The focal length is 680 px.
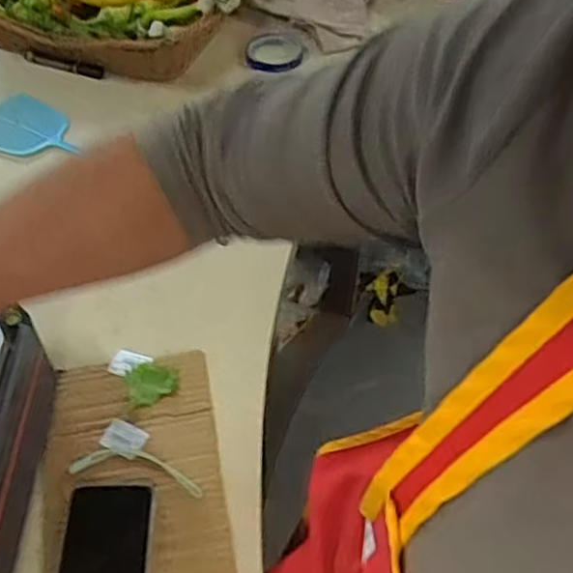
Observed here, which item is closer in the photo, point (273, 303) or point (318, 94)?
point (318, 94)

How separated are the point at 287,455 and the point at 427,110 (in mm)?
1373

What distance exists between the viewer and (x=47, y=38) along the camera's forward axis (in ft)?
3.207

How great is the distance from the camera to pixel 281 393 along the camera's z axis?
5.402ft

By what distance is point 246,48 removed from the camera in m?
1.081

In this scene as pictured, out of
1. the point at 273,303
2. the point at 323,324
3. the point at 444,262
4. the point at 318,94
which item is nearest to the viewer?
the point at 444,262

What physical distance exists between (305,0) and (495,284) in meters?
1.030

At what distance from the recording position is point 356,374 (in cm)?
155.7

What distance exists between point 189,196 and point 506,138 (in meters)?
0.212

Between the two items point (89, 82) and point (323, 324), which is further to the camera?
point (323, 324)

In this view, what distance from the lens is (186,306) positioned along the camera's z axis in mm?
721

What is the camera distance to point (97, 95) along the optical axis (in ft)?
3.311

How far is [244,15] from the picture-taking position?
1.101 metres

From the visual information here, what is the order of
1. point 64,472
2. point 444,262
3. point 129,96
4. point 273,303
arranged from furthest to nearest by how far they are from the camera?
1. point 129,96
2. point 273,303
3. point 64,472
4. point 444,262

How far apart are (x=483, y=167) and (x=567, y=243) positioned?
35mm

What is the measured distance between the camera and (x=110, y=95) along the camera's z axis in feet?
3.307

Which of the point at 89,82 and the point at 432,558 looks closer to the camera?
the point at 432,558

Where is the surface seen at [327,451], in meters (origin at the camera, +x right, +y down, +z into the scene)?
(0.037, 0.151, 0.632)

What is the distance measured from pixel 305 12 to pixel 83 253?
0.857 m

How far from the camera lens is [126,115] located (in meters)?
1.012

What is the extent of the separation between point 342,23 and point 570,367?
995mm

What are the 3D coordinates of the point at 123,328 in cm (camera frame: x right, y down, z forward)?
(-17.3, 4.4, 72.0)

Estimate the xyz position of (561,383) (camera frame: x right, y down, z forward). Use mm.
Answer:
(84, 29, 214)
